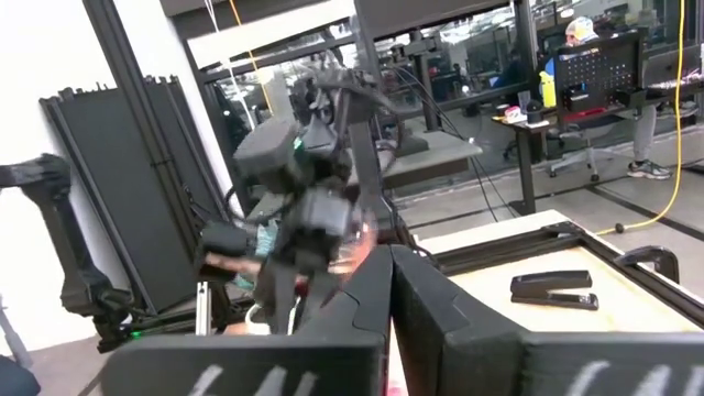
Pixel (51, 72) is how far from the camera? Tell me briefly.
=> Looking through the camera, pixel (51, 72) is about 258 cm away.
What's the depth of pixel (32, 63) in this frame? Tell me briefly.
=> Looking through the camera, pixel (32, 63) is about 248 cm away.
Which is the more distant of pixel (399, 164) and pixel (98, 73)? Tell me briefly.
=> Between pixel (399, 164) and pixel (98, 73), the object deeper in the scene is pixel (98, 73).
How far does the camera sit from pixel (304, 141)? Tell me briefly.
=> Relative to the camera, pixel (304, 141) sits at a depth of 33 cm.
Work out how far pixel (322, 143) is from the camera's viewpoint. Tell me briefly.
=> Along the camera's viewing axis, pixel (322, 143) is 34 cm out.
Pixel (32, 63) is how far from pixel (98, 73)? Tell me briefly.
=> The straight-line distance between pixel (98, 73) and pixel (32, 63) is 42 cm.
Distance of pixel (399, 164) relative to pixel (304, 141)? Tell me briefly.
=> The vector from pixel (304, 141) to pixel (399, 164) has a length of 78 cm.
How far into the scene is pixel (525, 152), counting from the camera? Tell me briefly.
=> The z-distance from the camera to pixel (525, 152) is 254 cm.
